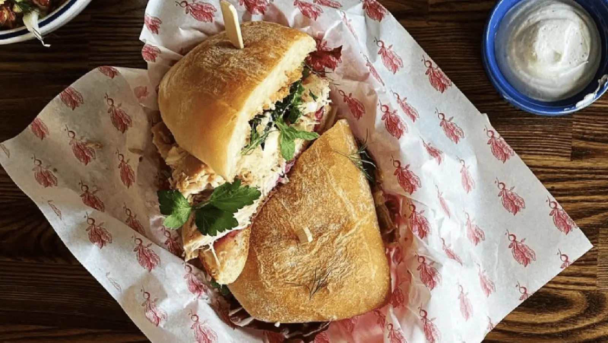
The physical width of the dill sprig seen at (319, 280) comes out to 1.1 centimetres.
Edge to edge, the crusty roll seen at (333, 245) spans 8.7 centimetres.
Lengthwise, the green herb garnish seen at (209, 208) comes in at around 5.7 centimetres.
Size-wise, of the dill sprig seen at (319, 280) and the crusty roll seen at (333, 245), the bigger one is the crusty roll.
